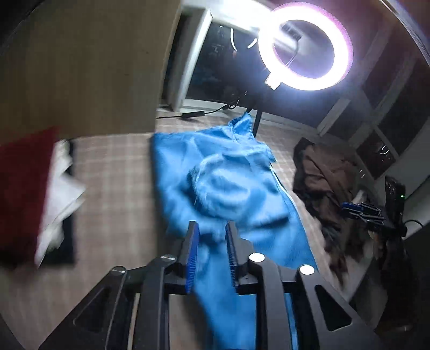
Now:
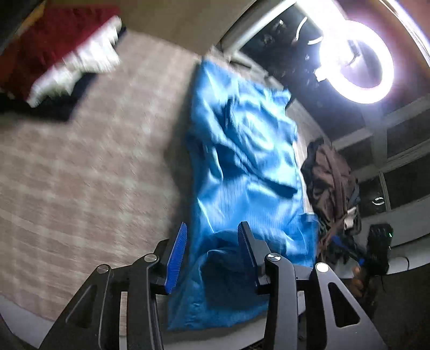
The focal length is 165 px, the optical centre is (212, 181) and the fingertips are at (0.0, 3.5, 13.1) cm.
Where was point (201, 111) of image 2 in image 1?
[169, 206]
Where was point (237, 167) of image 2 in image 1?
[218, 242]
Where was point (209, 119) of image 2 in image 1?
[178, 212]
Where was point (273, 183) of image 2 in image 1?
[263, 225]
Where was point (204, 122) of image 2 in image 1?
[174, 218]
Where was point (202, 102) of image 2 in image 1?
[166, 196]
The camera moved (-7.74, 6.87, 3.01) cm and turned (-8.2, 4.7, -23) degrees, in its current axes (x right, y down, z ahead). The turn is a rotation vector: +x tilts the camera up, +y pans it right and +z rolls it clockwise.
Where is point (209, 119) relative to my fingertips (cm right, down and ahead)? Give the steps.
In image 1: (178, 212)
Lens distortion: small
Without the rotation = (178, 212) rotated by (8.2, -4.7, 23) degrees = (159, 171)
Parallax in y = 171 - 119 = 52 px
Pixels from centre = 171 - 181 = -10 px
Depth = (focal length · move down - pixels from centre · move ahead) / parallax = (165 · 6.87 - (-10) · 3.01) / 52 = (1133.55 - (-30.1)) / 52 = 1163.65 / 52 = 22.4 cm
Right of the camera ≈ -0.5 cm
Down from the camera ≈ -8.7 cm
From the fingertips = (right, down, depth) - fingertips = (-0.5, -8.7, 22.4) - (0.0, 3.5, 13.1) = (-0.5, -12.2, 9.3) cm
Between the fingers? no
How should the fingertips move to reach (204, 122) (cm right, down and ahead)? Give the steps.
In image 1: (174, 218)
Lens distortion: small
Without the rotation = (174, 218) rotated by (8.2, -4.7, 23) degrees = (153, 175)
Parallax in y = 175 - 122 = 53 px
Pixels from centre = 175 - 181 = -6 px
Depth = (focal length · move down - pixels from centre · move ahead) / parallax = (165 · 6.87 - (-6) · 3.01) / 53 = (1133.55 - (-18.06)) / 53 = 1151.61 / 53 = 21.7 cm
Right of the camera ≈ -1.1 cm
Down from the camera ≈ -8.1 cm
From the fingertips = (right, down, depth) - fingertips = (-1.1, -8.1, 21.7) - (0.0, 3.5, 13.1) = (-1.1, -11.6, 8.6) cm
Between the fingers? no
